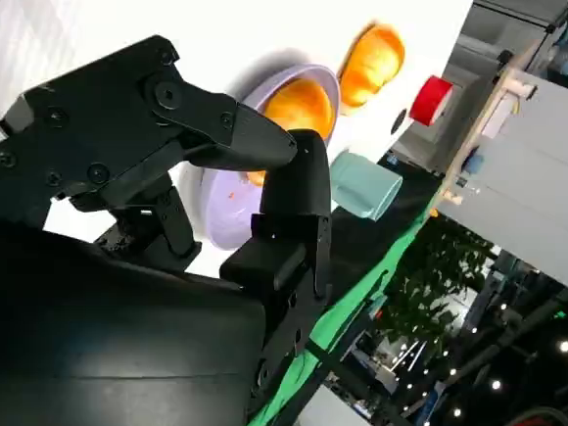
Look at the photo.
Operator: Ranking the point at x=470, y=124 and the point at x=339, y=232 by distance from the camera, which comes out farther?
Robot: The point at x=470, y=124
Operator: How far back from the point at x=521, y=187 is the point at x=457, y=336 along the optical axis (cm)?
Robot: 209cm
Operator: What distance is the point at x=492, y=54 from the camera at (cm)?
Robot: 195cm
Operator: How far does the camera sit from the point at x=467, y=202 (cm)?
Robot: 267cm
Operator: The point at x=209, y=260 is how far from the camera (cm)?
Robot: 42cm
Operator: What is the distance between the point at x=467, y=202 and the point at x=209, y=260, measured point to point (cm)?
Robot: 263cm
